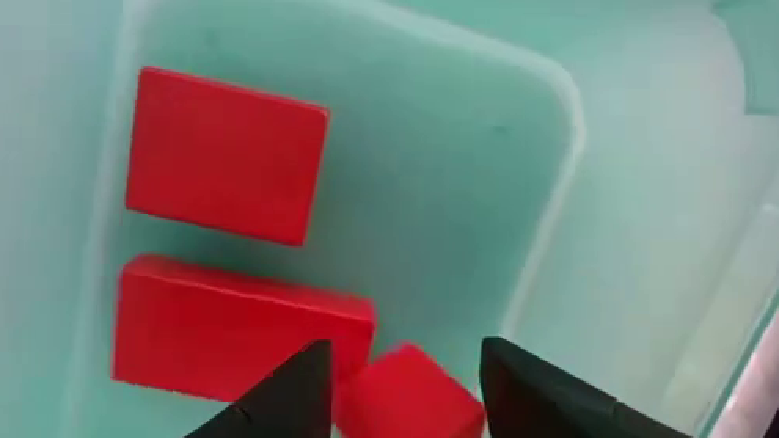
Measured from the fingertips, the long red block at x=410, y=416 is 0.012 m away.
